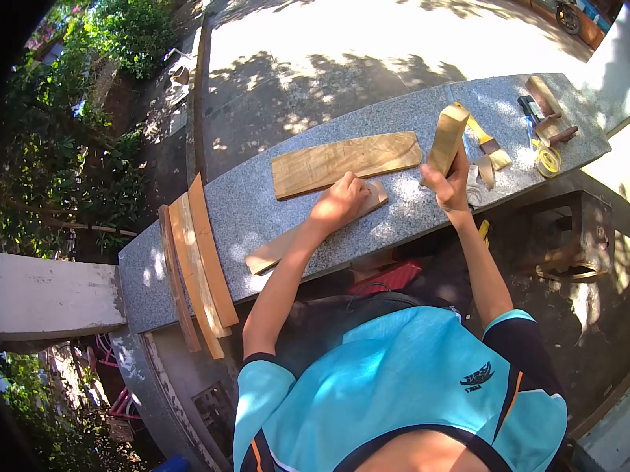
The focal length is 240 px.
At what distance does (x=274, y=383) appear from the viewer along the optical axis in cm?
26.0

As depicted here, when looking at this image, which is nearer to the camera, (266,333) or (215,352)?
(266,333)

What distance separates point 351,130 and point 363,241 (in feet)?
0.808

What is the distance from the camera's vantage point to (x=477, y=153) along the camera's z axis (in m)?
0.403

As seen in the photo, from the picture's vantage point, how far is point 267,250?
0.479 metres

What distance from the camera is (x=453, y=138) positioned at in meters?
0.229

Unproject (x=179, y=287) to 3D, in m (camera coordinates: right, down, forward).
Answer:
(-0.359, 0.131, 0.554)

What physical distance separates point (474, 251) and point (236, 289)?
0.473m

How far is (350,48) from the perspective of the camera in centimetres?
160.3

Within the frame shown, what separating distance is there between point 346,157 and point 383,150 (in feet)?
0.246

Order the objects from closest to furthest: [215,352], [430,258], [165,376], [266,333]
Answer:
[266,333], [215,352], [430,258], [165,376]

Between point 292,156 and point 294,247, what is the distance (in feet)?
0.716

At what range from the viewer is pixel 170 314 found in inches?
22.53

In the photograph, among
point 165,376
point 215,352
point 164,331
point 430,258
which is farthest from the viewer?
point 164,331

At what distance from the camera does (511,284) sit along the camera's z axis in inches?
34.35

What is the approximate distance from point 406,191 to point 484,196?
0.163 meters

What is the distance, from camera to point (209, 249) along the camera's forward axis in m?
0.525

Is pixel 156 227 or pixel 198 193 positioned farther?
pixel 156 227

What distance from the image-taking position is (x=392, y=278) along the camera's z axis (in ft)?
1.956

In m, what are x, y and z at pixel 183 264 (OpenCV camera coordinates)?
(-0.350, 0.071, 0.569)

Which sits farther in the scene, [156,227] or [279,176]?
[156,227]

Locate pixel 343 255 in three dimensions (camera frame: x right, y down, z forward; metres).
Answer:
(0.054, 0.036, 0.453)

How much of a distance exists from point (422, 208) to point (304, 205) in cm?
23.4
